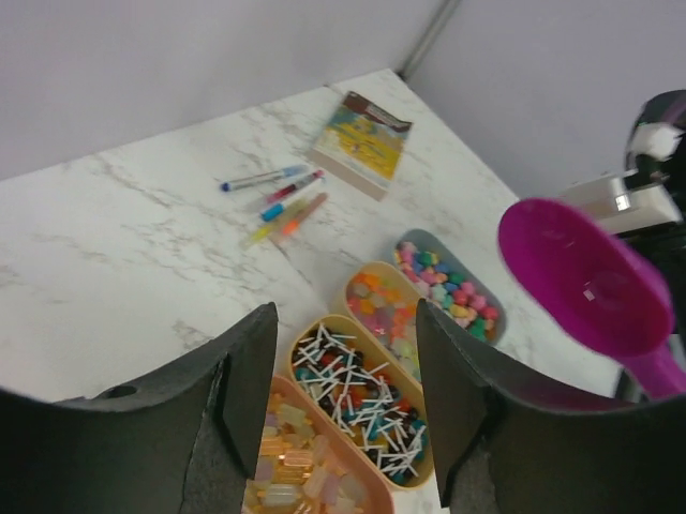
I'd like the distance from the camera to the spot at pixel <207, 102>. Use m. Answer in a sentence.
It's about 0.551 meters away.

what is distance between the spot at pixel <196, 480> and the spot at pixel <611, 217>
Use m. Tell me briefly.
Roughly 0.287 meters in a straight line.

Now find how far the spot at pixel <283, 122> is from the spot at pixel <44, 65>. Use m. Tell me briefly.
Close to 0.333 meters.

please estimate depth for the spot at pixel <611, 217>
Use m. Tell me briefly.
Close to 0.270 meters.

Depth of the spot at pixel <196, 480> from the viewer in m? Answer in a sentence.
That's 0.071 meters.

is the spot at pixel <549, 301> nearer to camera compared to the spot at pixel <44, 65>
yes

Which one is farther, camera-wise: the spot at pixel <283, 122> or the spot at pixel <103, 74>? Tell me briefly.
The spot at pixel <283, 122>, I'd say.

